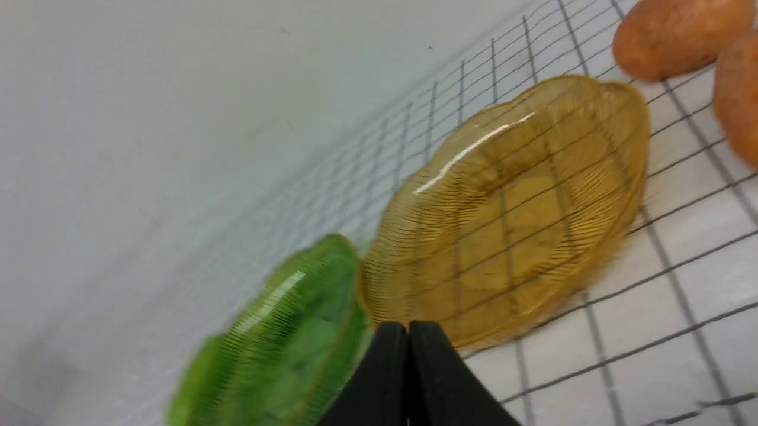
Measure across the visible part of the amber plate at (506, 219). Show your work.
True span ≈ 22.2 cm
Edge pixels: (412, 320), (635, 89)
Span in the image = √((635 − 412)² + (320 − 89)²) = 321 px
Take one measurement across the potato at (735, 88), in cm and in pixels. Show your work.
True span ≈ 5.8 cm
Edge pixels: (735, 41), (735, 151)
Span in the image = 151 − 41 = 110 px
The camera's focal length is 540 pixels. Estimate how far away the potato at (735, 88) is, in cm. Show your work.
Depth = focal length × true span ÷ span in the image = 540 × 5.8 ÷ 110 = 28.5 cm
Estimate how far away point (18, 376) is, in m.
1.165
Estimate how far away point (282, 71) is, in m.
0.805
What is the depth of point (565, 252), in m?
0.346
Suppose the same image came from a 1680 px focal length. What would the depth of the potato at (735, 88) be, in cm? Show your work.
Depth = focal length × true span ÷ span in the image = 1680 × 5.8 ÷ 110 = 88.6 cm
